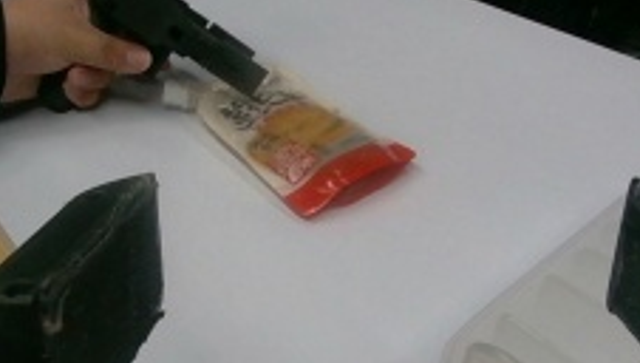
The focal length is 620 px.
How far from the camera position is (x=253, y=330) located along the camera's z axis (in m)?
0.288

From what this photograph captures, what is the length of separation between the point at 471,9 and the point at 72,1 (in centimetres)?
38.2

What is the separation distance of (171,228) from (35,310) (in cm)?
28.8

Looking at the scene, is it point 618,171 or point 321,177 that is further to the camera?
point 618,171

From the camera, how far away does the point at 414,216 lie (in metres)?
0.355

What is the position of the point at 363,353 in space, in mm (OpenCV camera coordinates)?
(20, 78, 278)

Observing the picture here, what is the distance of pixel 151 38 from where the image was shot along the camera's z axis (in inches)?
15.51

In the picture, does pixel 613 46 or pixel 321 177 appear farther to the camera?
pixel 613 46

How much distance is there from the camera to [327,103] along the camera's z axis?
0.451 metres

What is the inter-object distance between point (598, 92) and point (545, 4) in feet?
4.385

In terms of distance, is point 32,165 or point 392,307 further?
point 32,165

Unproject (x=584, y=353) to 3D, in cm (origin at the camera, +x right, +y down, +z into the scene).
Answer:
(9.6, 6.2, 22.1)

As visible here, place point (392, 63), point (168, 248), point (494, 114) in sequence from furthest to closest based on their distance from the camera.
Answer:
point (392, 63) → point (494, 114) → point (168, 248)

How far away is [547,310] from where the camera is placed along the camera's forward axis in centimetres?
23.3

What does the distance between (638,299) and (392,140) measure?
33.1cm

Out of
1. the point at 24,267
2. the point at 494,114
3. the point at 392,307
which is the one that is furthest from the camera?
the point at 494,114

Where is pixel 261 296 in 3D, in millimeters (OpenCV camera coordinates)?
(-29, 57, 305)

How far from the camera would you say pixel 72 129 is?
1.382ft

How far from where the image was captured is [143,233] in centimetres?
8.8

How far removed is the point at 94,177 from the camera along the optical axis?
0.380 meters

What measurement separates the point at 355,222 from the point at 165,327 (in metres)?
0.121

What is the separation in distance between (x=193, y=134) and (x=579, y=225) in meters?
0.250

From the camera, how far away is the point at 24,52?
38.7 centimetres
